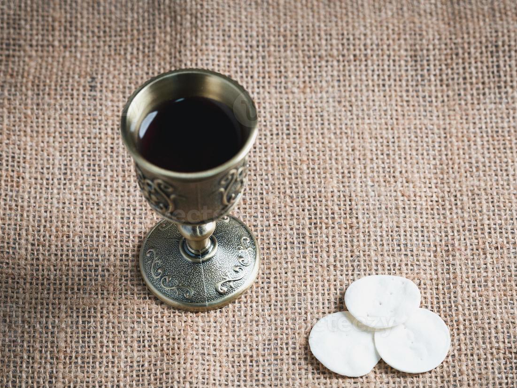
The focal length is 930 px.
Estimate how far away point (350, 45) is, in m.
0.417
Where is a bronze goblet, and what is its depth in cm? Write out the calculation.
Location: (193, 199)
Edge pixels: (183, 69), (204, 309)
Apparent size = sqrt((204 - 183)^2 + (309 - 69)^2) = 241 px
Physical size: about 8.4 cm
Depth = focal length * physical size / apparent size = 930 * 8.4 / 241 = 32.4 cm
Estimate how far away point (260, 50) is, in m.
0.415
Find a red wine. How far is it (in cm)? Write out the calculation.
Location: (189, 135)
Edge pixels: (139, 139), (245, 130)
Apparent size = sqrt((245 - 139)^2 + (139 - 130)^2) = 106 px
Physical size: about 3.7 cm
Depth = focal length * physical size / apparent size = 930 * 3.7 / 106 = 32.5 cm
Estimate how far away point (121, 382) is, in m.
0.359
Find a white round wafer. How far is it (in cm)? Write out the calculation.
Location: (381, 300)
Edge pixels: (345, 302), (419, 297)
Apparent size = sqrt((419 - 345)^2 + (302 - 297)^2) = 74 px
Physical size: about 2.9 cm
Depth = focal length * physical size / apparent size = 930 * 2.9 / 74 = 36.4 cm
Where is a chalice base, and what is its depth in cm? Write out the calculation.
Location: (202, 273)
Edge pixels: (141, 270), (258, 261)
Apparent size = sqrt((258 - 141)^2 + (270 - 261)^2) = 117 px
Physical size: about 4.7 cm
Depth = focal length * physical size / apparent size = 930 * 4.7 / 117 = 37.4 cm
